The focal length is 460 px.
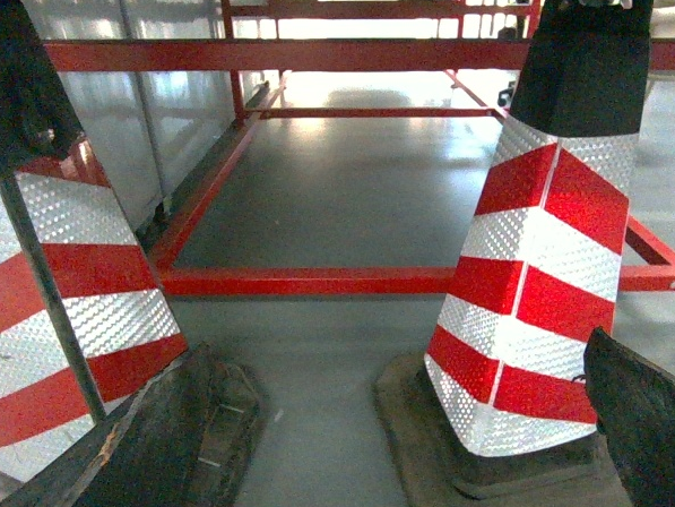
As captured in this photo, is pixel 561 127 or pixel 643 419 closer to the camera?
pixel 643 419

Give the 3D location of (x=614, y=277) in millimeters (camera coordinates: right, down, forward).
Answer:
(310, 27, 497)

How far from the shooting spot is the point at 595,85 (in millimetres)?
411

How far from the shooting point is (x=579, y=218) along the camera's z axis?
1.503 feet

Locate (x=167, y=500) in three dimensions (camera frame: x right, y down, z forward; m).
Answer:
(-0.028, 0.042, 0.077)

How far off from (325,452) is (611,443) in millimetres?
661

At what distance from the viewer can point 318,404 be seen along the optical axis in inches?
30.37

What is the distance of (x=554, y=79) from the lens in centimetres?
42.2

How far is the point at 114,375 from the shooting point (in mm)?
498

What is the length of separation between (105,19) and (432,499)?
3.745 feet

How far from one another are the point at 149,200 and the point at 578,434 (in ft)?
3.587

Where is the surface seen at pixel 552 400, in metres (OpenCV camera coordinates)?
(0.267, 0.183, 0.553)

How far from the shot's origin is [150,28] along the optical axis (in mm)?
1265

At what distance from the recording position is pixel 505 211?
0.498 meters

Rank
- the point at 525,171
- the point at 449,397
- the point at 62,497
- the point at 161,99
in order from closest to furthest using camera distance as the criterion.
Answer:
the point at 62,497 < the point at 525,171 < the point at 449,397 < the point at 161,99

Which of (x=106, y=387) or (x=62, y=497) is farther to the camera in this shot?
(x=106, y=387)

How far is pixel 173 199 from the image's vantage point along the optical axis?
138.8 cm

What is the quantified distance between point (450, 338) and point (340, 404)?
0.818ft

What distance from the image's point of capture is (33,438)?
486mm

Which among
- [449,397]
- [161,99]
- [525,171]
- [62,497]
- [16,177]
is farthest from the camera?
[161,99]

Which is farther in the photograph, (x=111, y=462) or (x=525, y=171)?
(x=525, y=171)

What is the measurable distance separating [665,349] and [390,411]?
0.591m

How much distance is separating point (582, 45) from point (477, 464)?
501 mm
